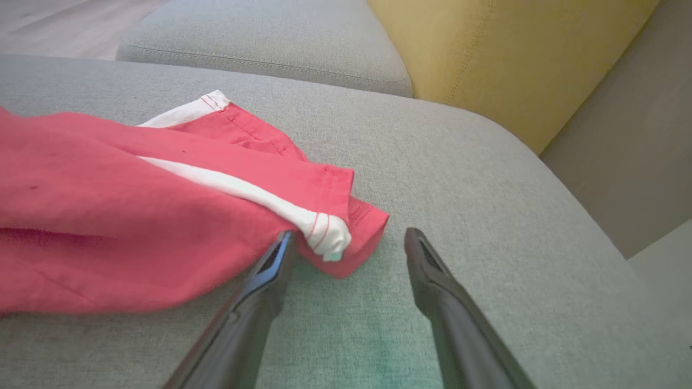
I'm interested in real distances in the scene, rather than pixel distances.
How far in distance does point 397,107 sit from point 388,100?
0.073 ft

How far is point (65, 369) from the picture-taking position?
10.2cm

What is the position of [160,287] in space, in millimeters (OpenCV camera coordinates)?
(-75, 29, 106)

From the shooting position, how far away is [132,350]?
11.2 centimetres

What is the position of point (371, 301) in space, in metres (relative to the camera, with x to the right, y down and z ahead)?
(0.014, 0.048, 0.149)

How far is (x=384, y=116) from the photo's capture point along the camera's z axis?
0.300m

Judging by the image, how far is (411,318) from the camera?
0.486 feet

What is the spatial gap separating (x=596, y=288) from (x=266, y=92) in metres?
0.347

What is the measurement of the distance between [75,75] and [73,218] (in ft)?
0.853

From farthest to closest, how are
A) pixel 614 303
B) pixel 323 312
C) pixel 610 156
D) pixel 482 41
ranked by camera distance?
pixel 610 156 → pixel 482 41 → pixel 614 303 → pixel 323 312

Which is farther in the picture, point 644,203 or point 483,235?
point 644,203

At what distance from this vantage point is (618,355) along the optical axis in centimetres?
16.3

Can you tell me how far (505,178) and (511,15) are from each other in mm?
305

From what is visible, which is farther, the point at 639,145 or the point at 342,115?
the point at 639,145

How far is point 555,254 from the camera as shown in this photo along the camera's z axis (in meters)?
0.209

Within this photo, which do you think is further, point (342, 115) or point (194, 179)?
point (342, 115)

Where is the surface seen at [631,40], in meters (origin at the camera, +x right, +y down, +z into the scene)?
(0.485, -0.298, 0.415)

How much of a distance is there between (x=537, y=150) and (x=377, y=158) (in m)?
0.536

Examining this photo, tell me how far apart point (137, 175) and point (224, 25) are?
1.678ft

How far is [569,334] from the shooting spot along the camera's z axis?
16.4 centimetres

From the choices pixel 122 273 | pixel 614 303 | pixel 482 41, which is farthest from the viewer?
pixel 482 41

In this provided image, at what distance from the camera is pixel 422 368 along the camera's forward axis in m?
0.133

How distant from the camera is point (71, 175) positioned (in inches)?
3.83
